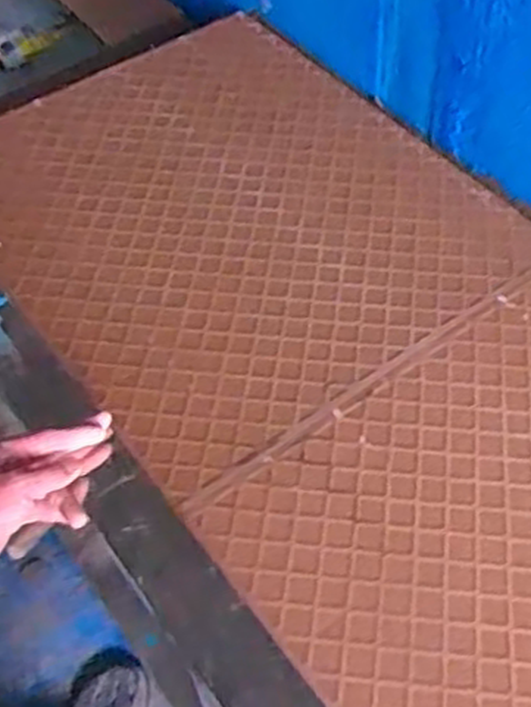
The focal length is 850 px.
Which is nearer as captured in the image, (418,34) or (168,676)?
(418,34)

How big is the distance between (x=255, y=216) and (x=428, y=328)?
0.243 m

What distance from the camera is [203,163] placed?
100.3cm

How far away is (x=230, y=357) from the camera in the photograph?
833 mm

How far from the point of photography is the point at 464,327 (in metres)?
0.838

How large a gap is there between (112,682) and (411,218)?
3.245ft

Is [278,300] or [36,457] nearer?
[36,457]

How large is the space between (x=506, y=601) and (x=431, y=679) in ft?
0.293

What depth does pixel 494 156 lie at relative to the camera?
0.934 m

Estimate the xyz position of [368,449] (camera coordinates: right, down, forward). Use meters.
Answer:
(0.093, 0.086, 0.763)

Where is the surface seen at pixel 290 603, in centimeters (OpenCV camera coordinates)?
(2.0, 19.9, 67.6)

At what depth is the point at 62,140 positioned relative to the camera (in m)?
1.042

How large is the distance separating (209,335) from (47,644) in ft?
3.127

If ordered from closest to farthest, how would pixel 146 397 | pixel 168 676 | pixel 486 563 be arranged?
pixel 486 563 < pixel 146 397 < pixel 168 676

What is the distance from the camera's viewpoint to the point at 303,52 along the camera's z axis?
113.5 centimetres

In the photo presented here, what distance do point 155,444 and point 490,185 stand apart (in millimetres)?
494

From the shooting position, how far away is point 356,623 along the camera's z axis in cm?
66.7

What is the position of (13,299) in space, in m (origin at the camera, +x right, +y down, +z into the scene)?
(-0.256, -0.056, 0.878)

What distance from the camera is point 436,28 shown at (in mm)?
910

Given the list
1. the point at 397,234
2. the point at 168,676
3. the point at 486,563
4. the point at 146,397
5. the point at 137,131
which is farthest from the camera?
the point at 168,676

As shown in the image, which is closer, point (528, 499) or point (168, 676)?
point (528, 499)

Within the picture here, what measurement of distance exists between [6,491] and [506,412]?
0.442 metres

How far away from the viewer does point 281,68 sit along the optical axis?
44.08 inches
